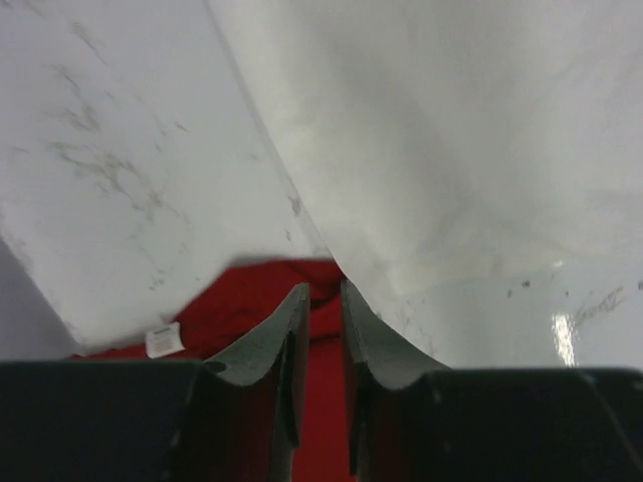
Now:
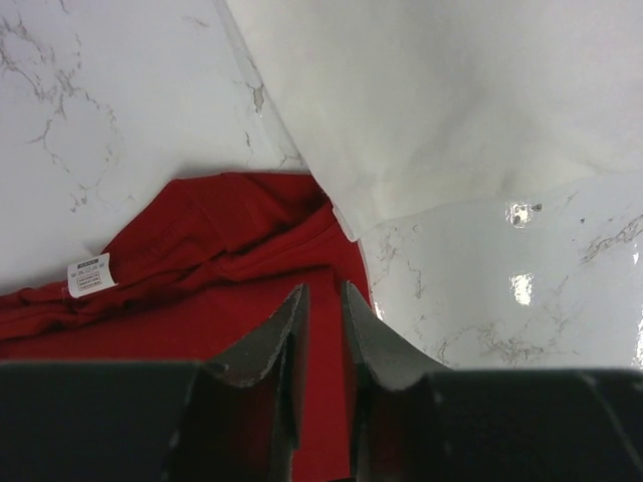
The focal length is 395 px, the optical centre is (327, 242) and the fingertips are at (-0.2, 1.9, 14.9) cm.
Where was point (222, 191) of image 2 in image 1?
[268, 275]
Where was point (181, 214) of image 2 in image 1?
[235, 292]
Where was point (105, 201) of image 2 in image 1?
[178, 282]
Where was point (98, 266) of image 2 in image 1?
[170, 333]
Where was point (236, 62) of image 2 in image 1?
[279, 182]
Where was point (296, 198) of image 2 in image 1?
[326, 280]
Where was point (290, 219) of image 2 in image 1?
[321, 296]
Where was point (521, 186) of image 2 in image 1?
[510, 268]
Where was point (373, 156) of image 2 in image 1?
[386, 247]
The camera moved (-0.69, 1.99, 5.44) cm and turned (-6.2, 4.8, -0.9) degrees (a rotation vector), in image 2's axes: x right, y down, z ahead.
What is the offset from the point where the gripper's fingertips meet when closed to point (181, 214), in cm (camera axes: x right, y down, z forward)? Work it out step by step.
Same point in image 1: (235, 292)
Lens distortion: small
Without the rotation = (235, 292) rotated by (6.2, -4.8, 0.9) degrees = (200, 248)
Disparity in y = 248 - 214 = 34 px
Pixels from centre = 248 - 242 = 6 px
Depth = (focal length * move down - pixels from centre * move ahead) / disparity = (395 * 1.99 - 6 * 5.44) / 34 = (786.05 - 32.64) / 34 = 753.41 / 34 = 22.2 cm
Right of the camera = (x - centre x) * depth / focal length = (181 - 327) * 22.2 / 395 = -8.2 cm
Down from the camera = (y - centre y) * depth / focal length = (214 - 242) * 22.2 / 395 = -1.6 cm
Offset = (right, down, depth) - fingertips = (-8.2, -1.6, 22.2) - (-0.2, 1.9, 14.9) = (-8.0, -3.5, 7.3) cm
Between the fingers? no
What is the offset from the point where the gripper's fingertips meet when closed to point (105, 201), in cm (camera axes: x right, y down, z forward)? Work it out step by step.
Same point in image 1: (178, 282)
Lens distortion: small
Without the rotation = (178, 282) rotated by (6.2, -4.8, 0.9) degrees = (139, 237)
Disparity in y = 237 - 201 = 36 px
Pixels from centre = 237 - 242 = -5 px
Depth = (focal length * move down - pixels from centre * move ahead) / disparity = (395 * 1.99 - (-5) * 5.44) / 36 = (786.05 - (-27.2)) / 36 = 813.25 / 36 = 22.6 cm
Right of the camera = (x - centre x) * depth / focal length = (105 - 327) * 22.6 / 395 = -12.7 cm
Down from the camera = (y - centre y) * depth / focal length = (201 - 242) * 22.6 / 395 = -2.3 cm
Offset = (right, down, depth) - fingertips = (-12.7, -2.3, 22.6) - (-0.2, 1.9, 14.9) = (-12.5, -4.2, 7.7) cm
Between the fingers? no
